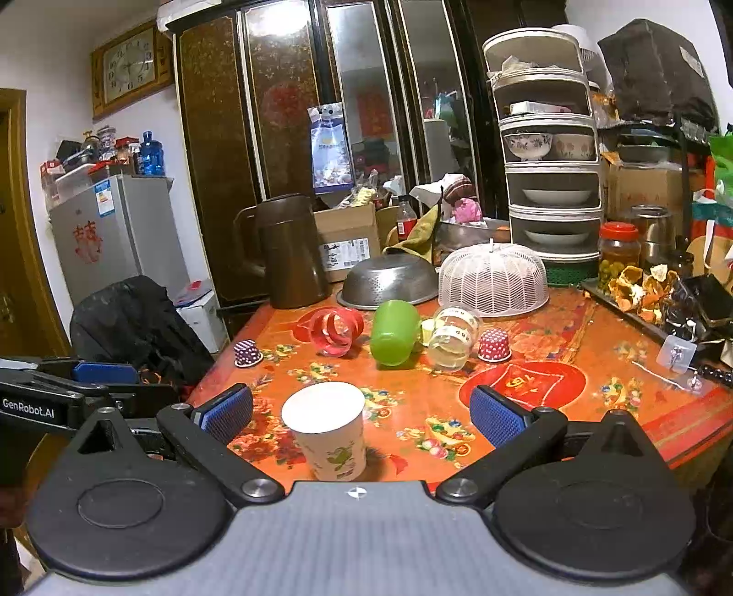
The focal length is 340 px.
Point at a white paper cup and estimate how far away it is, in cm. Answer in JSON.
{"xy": [324, 419], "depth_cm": 26.1}
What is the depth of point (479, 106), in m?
1.185
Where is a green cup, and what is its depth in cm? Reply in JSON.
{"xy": [395, 325], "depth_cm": 46.2}
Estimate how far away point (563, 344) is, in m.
0.439
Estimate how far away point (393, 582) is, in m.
0.035
